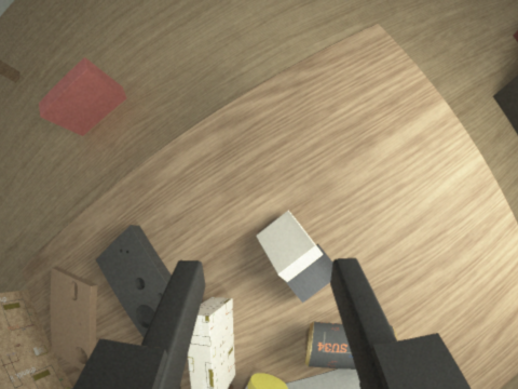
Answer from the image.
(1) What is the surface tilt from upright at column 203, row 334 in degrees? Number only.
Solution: 90
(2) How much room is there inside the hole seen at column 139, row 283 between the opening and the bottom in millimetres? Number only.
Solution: 14
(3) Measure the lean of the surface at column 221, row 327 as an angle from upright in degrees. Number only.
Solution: 0
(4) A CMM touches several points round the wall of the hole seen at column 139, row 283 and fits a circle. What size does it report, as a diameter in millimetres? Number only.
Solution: 21
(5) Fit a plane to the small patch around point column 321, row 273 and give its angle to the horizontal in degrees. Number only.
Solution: 0
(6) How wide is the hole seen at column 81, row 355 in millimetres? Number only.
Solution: 40
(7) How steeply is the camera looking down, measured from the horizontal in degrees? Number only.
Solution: 77
